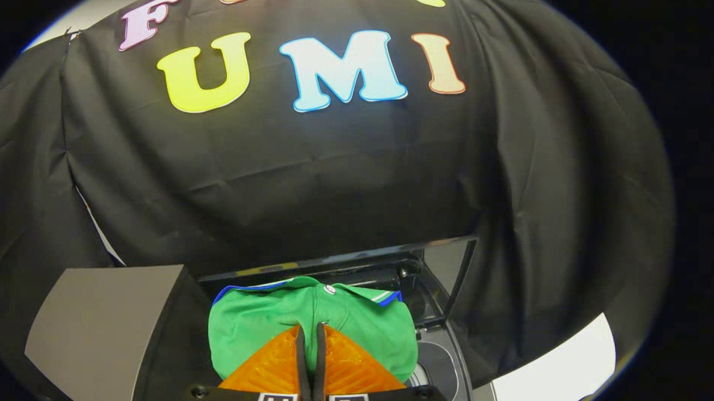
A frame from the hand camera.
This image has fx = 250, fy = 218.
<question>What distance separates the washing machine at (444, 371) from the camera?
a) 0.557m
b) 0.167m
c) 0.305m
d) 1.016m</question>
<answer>c</answer>
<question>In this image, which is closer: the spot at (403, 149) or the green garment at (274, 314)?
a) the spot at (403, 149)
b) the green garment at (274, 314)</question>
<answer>b</answer>
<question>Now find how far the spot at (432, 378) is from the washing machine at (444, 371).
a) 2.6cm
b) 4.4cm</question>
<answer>a</answer>
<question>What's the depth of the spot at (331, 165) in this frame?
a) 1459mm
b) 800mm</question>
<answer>b</answer>
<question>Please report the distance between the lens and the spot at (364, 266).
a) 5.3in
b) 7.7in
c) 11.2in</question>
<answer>c</answer>
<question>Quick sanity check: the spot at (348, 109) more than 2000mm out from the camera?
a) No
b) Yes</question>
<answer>a</answer>
